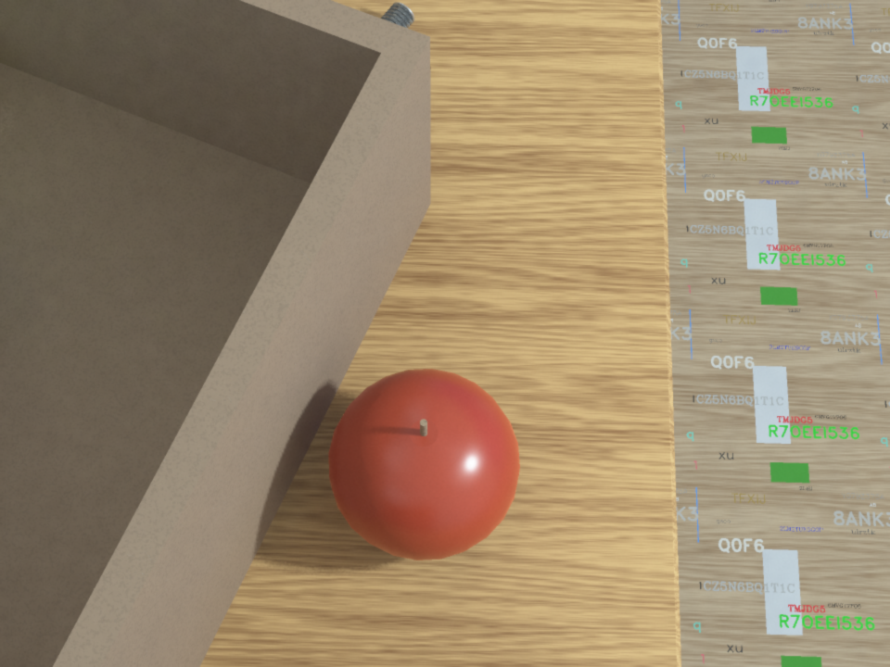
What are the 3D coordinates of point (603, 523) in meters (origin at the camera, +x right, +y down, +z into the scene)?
(0.060, 0.072, 0.624)

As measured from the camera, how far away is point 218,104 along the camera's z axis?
2.141 feet

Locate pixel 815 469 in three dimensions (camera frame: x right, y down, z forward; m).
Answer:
(0.348, 0.127, 1.548)

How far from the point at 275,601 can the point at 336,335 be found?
101 millimetres

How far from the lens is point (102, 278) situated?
0.662m

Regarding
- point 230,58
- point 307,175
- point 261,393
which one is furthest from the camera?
point 307,175

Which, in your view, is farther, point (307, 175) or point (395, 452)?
point (307, 175)

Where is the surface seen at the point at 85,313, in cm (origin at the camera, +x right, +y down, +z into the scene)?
(-14.3, -0.8, 65.6)

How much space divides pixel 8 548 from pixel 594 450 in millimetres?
224

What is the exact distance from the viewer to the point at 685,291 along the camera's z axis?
162.2cm

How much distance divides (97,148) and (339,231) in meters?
0.177

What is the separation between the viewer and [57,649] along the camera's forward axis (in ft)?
1.970

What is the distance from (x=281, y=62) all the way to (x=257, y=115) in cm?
4.8

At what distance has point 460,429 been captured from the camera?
573mm

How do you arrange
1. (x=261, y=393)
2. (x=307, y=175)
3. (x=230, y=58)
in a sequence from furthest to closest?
1. (x=307, y=175)
2. (x=230, y=58)
3. (x=261, y=393)

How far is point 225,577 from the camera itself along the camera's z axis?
1.925 ft

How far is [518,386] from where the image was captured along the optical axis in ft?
2.123

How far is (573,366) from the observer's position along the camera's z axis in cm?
65.1

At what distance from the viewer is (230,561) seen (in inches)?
23.01

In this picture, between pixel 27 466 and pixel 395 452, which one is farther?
pixel 27 466

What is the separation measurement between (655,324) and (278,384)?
0.176m

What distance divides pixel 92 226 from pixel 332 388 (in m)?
0.125

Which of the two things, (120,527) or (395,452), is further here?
(120,527)
